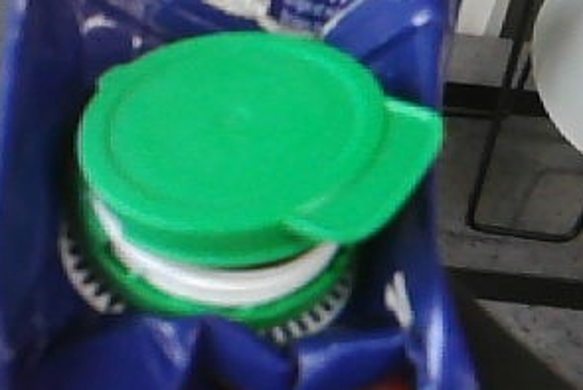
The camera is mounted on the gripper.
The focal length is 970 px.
the depth at the green cap at (238, 149)? Give it in inches. Leave out the unit.
=> 3.4
Judging by the image, how wide do you think the green cap at (238, 149) is? Give it in inches. Leave out the unit.
=> 1.3
